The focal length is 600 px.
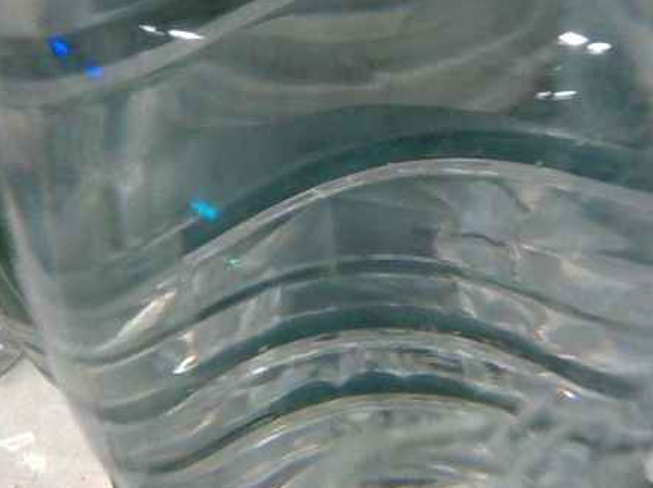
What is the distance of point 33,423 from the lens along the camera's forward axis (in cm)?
21.8

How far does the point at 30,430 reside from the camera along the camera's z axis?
0.216m

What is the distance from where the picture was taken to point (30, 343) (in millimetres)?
186

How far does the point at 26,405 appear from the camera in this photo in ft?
0.729
